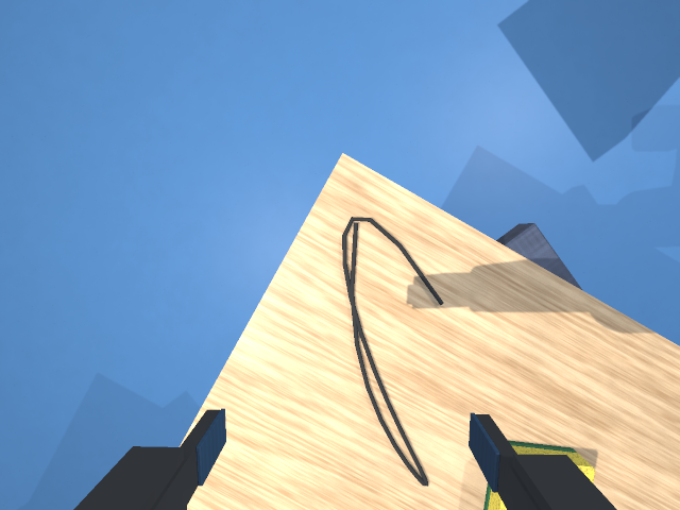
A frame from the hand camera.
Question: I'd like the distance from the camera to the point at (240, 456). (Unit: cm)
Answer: Depth: 29.3 cm.

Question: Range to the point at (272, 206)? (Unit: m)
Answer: Roughly 1.038 m.

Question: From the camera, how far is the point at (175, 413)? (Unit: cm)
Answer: The depth is 108.4 cm.

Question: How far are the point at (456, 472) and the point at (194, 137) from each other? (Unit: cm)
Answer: ~108.4 cm

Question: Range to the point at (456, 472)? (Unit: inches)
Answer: Roughly 11.5 in.

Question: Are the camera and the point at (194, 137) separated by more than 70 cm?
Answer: yes

